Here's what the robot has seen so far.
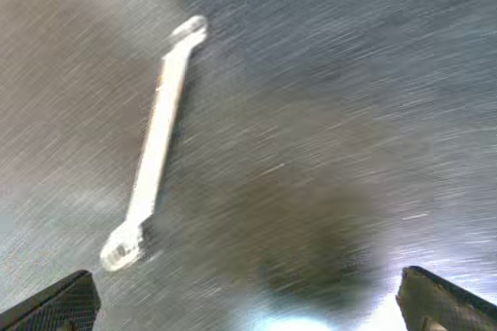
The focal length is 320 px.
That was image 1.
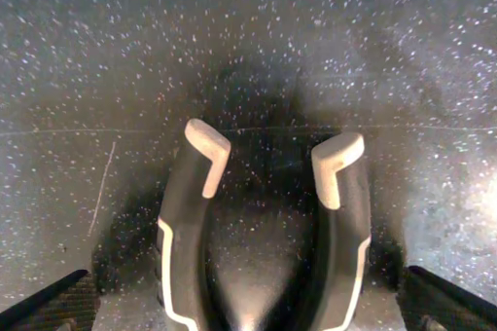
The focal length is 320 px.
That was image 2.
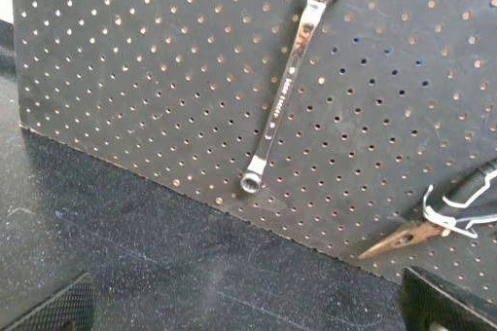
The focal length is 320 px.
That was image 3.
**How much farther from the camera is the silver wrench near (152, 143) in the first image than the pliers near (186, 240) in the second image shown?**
0.17 metres

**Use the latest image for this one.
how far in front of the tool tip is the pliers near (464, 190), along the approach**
0.16 metres

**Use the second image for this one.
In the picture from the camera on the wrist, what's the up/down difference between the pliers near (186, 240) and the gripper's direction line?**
up: 0.02 metres

